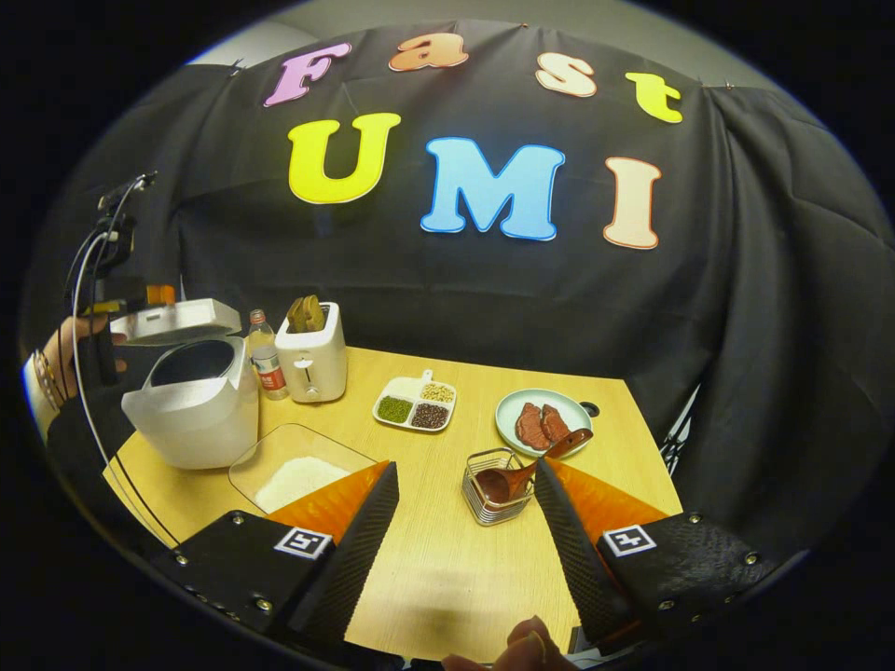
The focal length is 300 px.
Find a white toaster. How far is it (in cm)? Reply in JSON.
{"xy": [311, 352], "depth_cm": 51.2}
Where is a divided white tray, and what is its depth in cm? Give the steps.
Position in the image: (403, 388)
Opposite edges: (382, 391), (454, 406)
Size in pixels = √((454 − 382)² + (406 − 391)²) = 74 px
Actual size ≈ 15.7 cm
Distance = focal length × actual size ÷ size in pixels = 300 × 15.7 ÷ 74 = 63.6 cm
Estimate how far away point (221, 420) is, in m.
0.30
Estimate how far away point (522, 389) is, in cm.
63.5
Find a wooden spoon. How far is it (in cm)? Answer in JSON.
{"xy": [498, 481], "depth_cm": 36.2}
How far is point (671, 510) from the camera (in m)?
0.36
